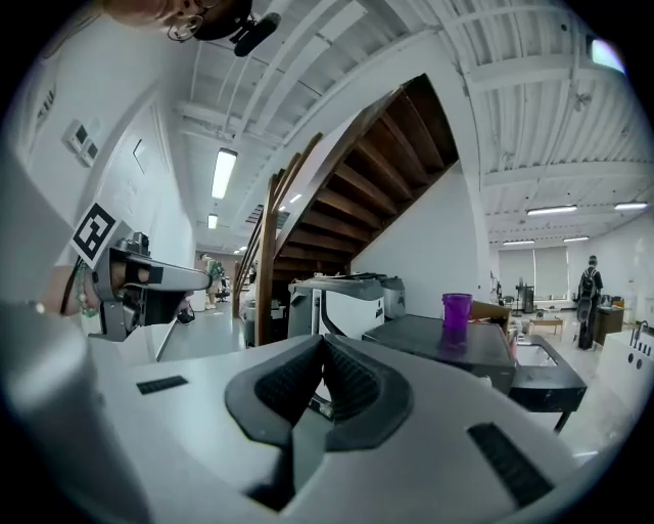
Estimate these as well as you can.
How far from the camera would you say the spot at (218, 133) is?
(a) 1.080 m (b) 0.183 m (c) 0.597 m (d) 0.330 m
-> (a) 1.080 m
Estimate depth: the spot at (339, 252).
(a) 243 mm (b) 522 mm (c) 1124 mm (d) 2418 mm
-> (d) 2418 mm
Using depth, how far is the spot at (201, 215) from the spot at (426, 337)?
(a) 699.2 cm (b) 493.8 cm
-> (b) 493.8 cm
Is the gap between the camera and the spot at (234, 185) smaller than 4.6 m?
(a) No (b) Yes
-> (b) Yes
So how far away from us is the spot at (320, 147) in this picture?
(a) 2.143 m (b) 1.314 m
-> (b) 1.314 m
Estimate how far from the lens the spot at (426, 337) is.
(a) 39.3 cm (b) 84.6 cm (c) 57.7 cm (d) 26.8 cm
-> (c) 57.7 cm
